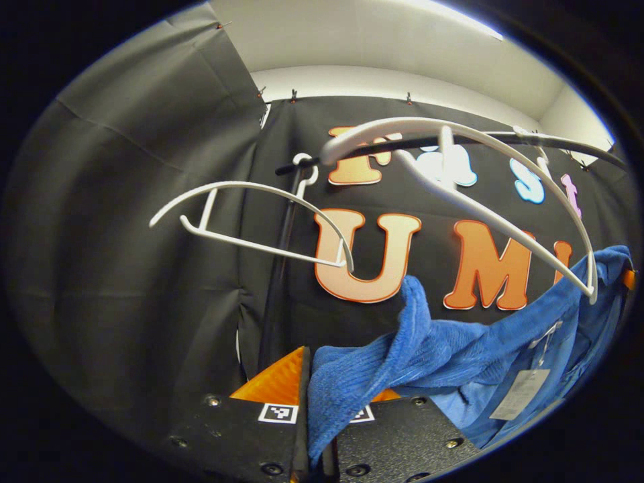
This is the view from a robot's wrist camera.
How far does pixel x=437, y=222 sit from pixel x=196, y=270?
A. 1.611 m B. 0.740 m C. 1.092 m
B
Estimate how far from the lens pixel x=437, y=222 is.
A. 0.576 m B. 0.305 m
A
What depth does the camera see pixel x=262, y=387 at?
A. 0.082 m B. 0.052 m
A
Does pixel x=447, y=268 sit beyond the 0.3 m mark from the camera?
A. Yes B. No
A
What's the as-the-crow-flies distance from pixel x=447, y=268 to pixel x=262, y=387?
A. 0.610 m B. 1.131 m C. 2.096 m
A
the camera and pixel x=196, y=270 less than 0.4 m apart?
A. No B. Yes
A
